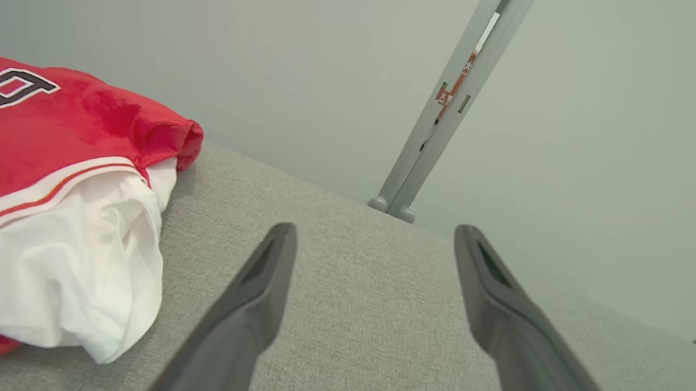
[request] Measure how far the spot at pixel (x=223, y=38) and the spot at pixel (x=19, y=269) are from each other. [millimetres] Digits only.
[reply] 576
[request] Measure how far the spot at pixel (x=380, y=170) and the spot at pixel (x=414, y=97) are from each other. [millimetres] Digits only.
[reply] 155
[request] Measure how far the spot at pixel (x=8, y=186) and the spot at pixel (x=658, y=134) are from each other. [millimetres] Digits only.
[reply] 938
[request] depth from camera for the spot at pixel (x=19, y=269)
[millimetres] Digits only.
[reply] 182
[request] What's the z-distance of the spot at pixel (x=223, y=38) from the camera in millimetres? Digits only.
[reply] 668
[request] How far off is the spot at pixel (x=414, y=97) from whoever took this picture in millimetres? Digits only.
[reply] 701
[request] How much farther away does the spot at pixel (x=124, y=138) sit than the spot at pixel (x=8, y=186) in millimetres? Digits only.
[reply] 70
[request] what is distance of the spot at pixel (x=658, y=134) to the camera
[millimetres] Digits only.
[reply] 707
